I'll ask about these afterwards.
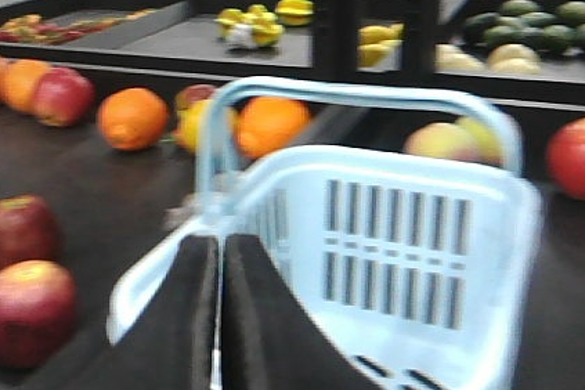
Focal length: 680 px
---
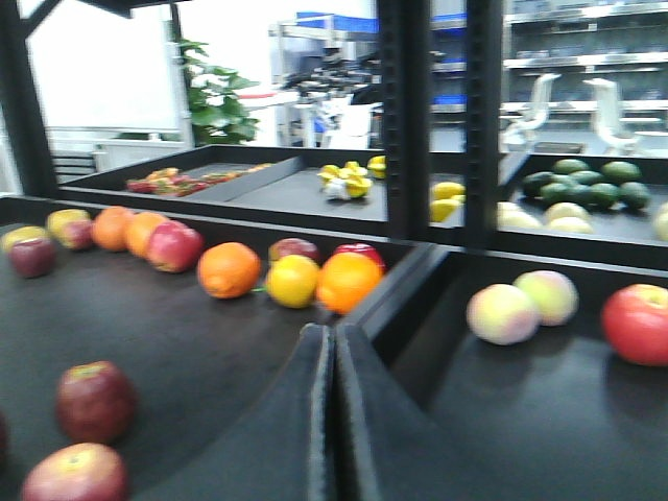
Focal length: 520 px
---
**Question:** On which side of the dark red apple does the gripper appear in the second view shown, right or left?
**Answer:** right

